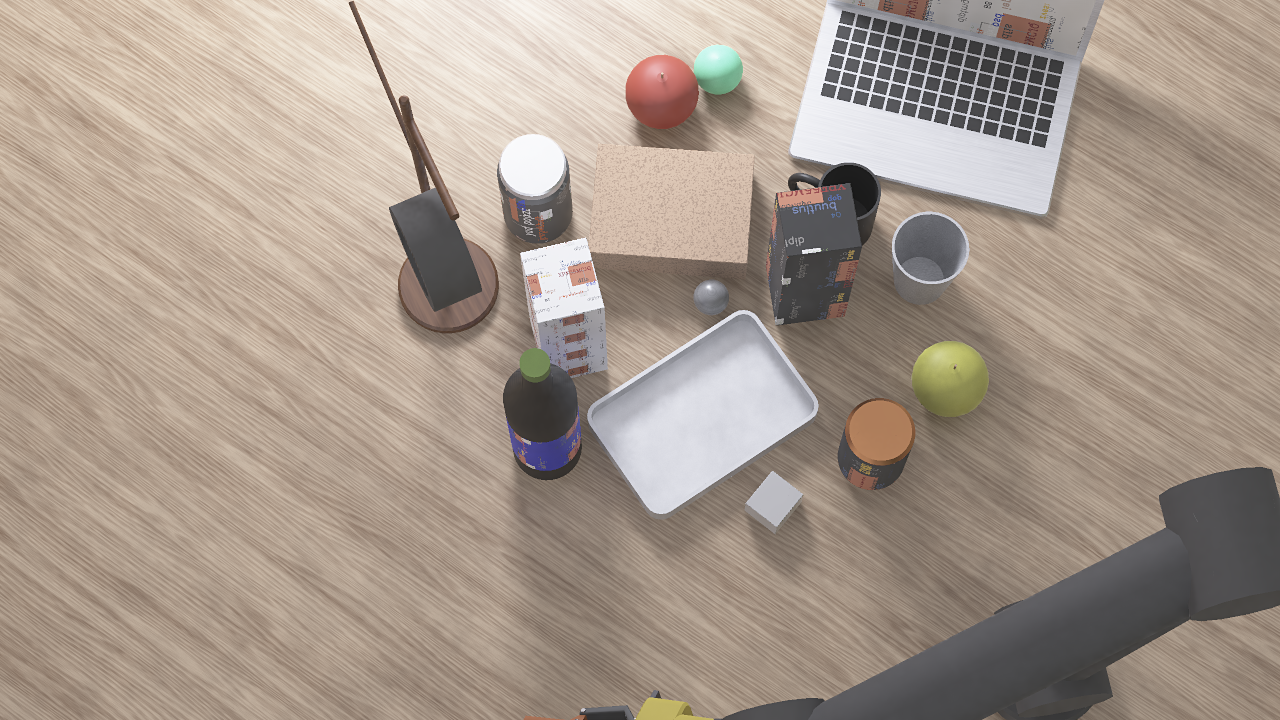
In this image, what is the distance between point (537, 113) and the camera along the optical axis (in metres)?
2.654

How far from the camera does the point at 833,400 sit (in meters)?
2.546

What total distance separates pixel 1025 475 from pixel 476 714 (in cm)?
65.0

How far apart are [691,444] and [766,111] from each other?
0.409 metres

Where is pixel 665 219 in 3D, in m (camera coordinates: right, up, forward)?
(0.028, 0.156, 2.559)

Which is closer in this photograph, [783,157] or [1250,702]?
[1250,702]

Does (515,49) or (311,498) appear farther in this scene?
(515,49)

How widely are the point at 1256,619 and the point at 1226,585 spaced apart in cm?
58.5

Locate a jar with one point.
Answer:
(535,188)

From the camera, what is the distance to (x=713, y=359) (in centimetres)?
255.8

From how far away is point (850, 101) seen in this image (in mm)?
2644

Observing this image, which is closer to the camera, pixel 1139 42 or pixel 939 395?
pixel 939 395

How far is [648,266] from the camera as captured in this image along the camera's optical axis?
2.575 meters

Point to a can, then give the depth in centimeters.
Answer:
[876,443], 241.6 centimeters

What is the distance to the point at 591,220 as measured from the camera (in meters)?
2.559

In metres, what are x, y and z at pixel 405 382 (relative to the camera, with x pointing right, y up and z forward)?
(-0.260, -0.025, 2.554)

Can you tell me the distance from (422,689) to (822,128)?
2.556 feet

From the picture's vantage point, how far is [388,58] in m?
2.676

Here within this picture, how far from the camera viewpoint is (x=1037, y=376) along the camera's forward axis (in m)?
2.554
